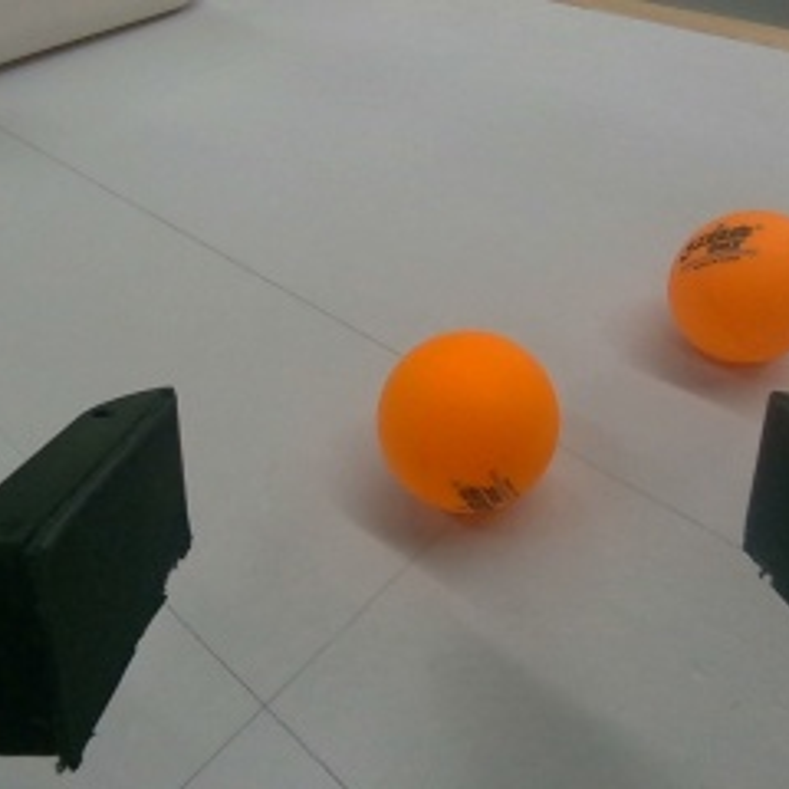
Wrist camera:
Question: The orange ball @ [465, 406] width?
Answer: around 3.8 centimetres

